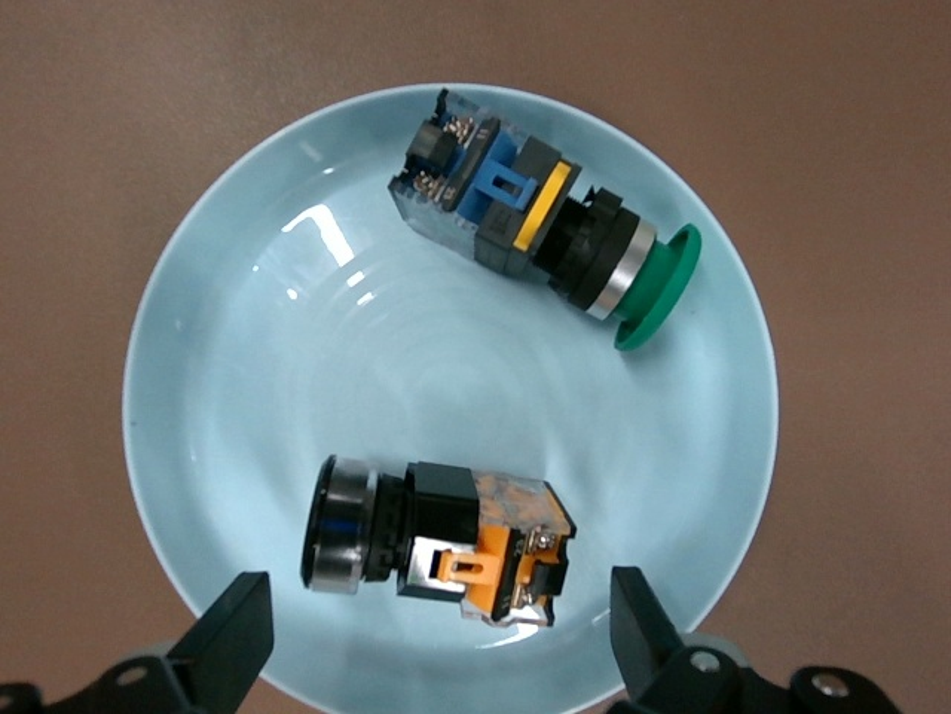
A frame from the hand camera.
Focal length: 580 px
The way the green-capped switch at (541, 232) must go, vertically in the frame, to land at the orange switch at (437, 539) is down.
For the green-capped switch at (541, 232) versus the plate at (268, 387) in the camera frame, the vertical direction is up.
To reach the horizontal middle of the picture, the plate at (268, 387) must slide right.
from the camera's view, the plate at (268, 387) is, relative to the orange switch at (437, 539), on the left.
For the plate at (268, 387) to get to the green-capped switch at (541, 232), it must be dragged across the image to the right.
